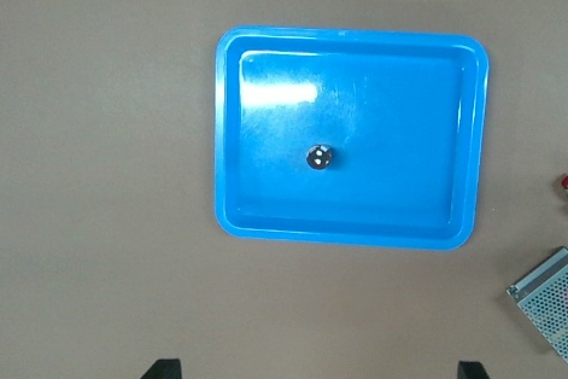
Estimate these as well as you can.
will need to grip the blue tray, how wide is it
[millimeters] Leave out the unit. 332
